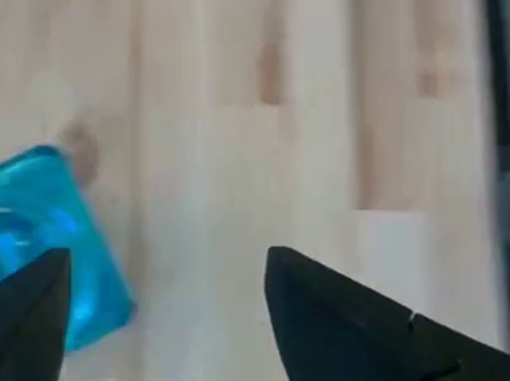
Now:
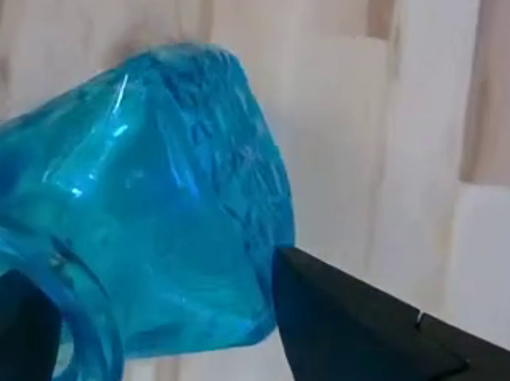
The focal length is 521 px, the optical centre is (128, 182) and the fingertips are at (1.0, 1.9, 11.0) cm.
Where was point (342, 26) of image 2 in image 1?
[241, 98]
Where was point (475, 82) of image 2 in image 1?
[357, 130]
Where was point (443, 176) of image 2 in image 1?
[342, 208]
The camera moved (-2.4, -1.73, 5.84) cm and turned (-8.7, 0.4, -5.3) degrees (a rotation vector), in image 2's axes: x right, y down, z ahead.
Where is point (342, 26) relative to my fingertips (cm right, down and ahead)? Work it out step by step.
Match in image 1: (241, 98)
Lens distortion: small
Corrected for the turn = (241, 98) rotated by (8.7, -0.4, 5.3) degrees = (252, 26)
Parallax in x = 252 - 342 = -90 px
Pixels from centre = 252 - 128 = 124 px
Depth = (focal length · move right - pixels from centre · move ahead) / parallax = (521 · (-2.4) - 124 · 5.84) / (-90) = (-1250.4 - 724.16) / (-90) = -1974.56 / (-90) = 21.9 cm
Right of the camera = (x - centre x) · depth / focal length = (342 - 128) · 21.9 / 521 = 9.0 cm
Down from the camera = (y - centre y) · depth / focal length = (26 - 182) · 21.9 / 521 = -6.6 cm
From the fingertips = (right, down, depth) - fingertips = (9.0, -6.6, 21.9) - (1.0, 1.9, 11.0) = (8.0, -8.5, 10.9) cm
Is that point where the fingertips would close? no
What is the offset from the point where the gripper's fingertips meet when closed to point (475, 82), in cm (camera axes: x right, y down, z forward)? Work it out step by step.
Match in image 1: (357, 130)
Lens distortion: small
Corrected for the turn = (357, 130) rotated by (8.7, -0.4, 5.3) degrees = (366, 71)
Parallax in x = 366 - 475 = -109 px
Pixels from centre = 366 - 128 = 238 px
Depth = (focal length · move right - pixels from centre · move ahead) / parallax = (521 · (-2.4) - 238 · 5.84) / (-109) = (-1250.4 - 1389.92) / (-109) = -2640.32 / (-109) = 24.2 cm
Right of the camera ≈ 16.3 cm
Down from the camera ≈ -4.7 cm
From the fingertips = (right, down, depth) - fingertips = (16.3, -4.7, 24.2) - (1.0, 1.9, 11.0) = (15.3, -6.6, 13.2) cm
Is that point where the fingertips would close? no
